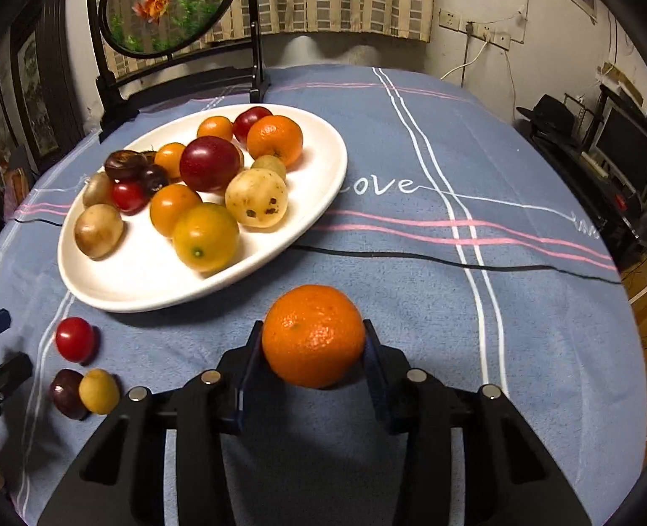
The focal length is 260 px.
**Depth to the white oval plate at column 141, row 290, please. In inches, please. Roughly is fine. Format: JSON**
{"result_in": 5}

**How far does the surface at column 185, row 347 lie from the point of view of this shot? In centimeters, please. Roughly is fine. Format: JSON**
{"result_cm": 12}

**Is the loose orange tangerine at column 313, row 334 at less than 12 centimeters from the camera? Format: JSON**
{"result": true}

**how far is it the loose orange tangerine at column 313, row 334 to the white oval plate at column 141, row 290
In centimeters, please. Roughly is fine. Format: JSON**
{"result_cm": 12}

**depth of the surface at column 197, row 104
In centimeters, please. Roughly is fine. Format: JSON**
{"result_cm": 37}

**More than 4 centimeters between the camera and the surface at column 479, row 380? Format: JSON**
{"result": true}

